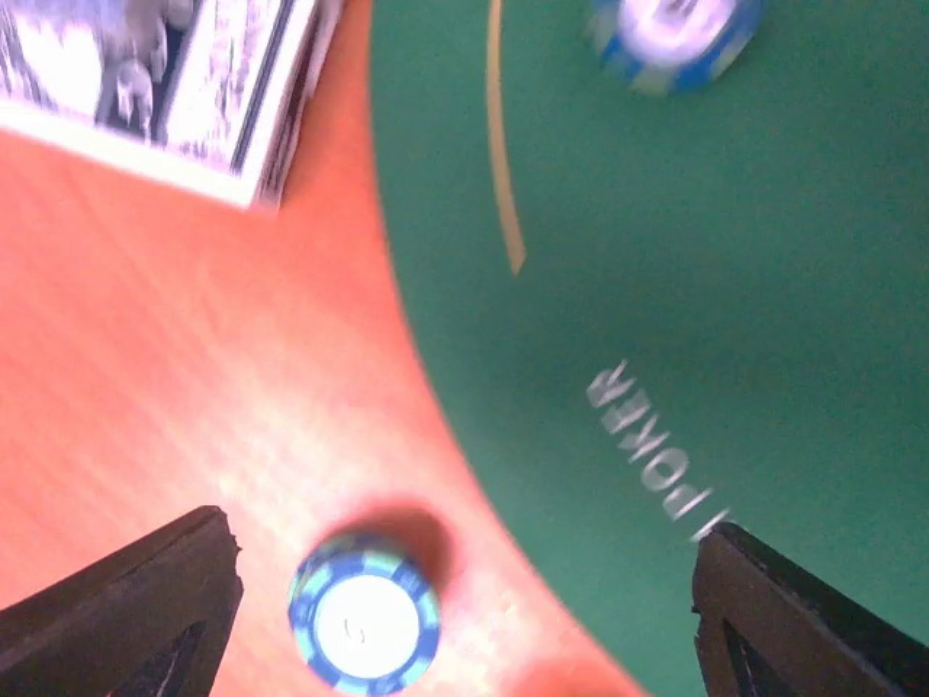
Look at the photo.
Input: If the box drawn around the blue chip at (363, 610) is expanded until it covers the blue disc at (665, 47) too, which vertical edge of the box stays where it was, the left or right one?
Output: left
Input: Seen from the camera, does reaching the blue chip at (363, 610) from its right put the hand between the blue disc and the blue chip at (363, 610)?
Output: yes
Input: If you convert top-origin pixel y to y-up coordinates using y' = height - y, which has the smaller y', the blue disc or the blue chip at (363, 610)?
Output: the blue chip
